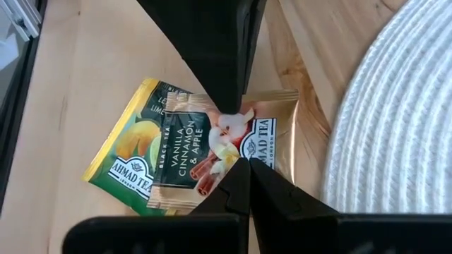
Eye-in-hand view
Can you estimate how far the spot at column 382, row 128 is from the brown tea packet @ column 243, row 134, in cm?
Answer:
Approximately 5.6 centimetres.
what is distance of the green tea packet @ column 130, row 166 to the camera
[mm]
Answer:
Around 111 millimetres.
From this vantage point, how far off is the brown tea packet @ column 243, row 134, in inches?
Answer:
Its depth is about 4.1 inches.
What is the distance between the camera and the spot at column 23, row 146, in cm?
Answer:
Depth: 14.3 centimetres.
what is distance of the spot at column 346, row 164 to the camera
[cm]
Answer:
It's 8.7 centimetres away.
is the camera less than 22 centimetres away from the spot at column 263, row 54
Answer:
Yes.
